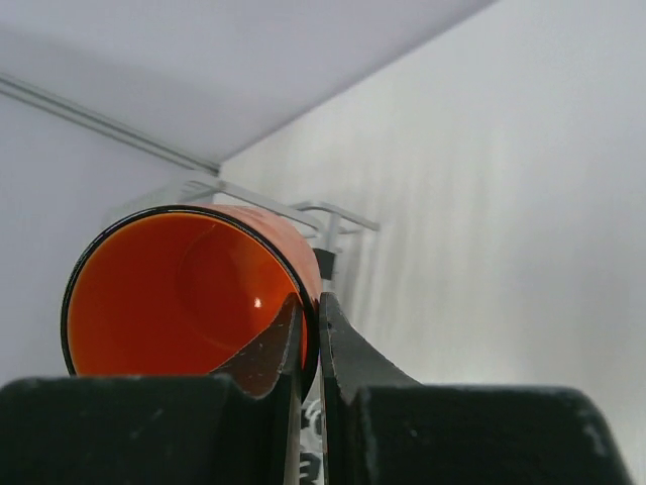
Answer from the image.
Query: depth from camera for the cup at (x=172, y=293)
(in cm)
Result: approx. 17.0 centimeters
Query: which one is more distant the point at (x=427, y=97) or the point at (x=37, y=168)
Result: the point at (x=37, y=168)
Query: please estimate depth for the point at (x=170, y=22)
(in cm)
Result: approx. 54.3 centimeters
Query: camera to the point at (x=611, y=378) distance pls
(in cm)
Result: approx. 26.4 centimeters
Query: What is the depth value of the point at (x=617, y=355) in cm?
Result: approx. 26.5 centimeters
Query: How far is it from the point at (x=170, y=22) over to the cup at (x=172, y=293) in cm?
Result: approx. 51.9 centimeters
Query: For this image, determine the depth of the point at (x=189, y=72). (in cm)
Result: approx. 64.0 centimeters
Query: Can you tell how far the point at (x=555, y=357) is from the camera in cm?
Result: approx. 29.3 centimeters
